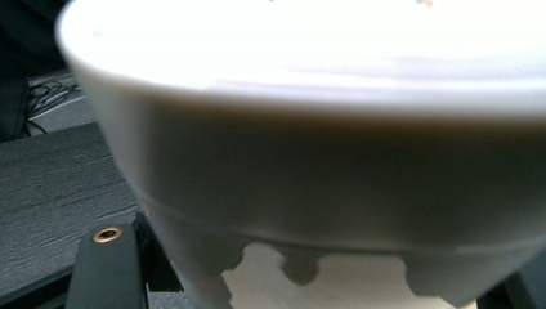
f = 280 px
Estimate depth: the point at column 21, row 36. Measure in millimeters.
1569 mm
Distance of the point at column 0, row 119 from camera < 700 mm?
no
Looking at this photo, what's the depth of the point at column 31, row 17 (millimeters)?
1551 mm
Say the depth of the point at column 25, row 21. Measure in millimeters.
1545 mm
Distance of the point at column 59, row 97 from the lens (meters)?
1.681 m
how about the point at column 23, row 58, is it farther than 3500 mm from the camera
no
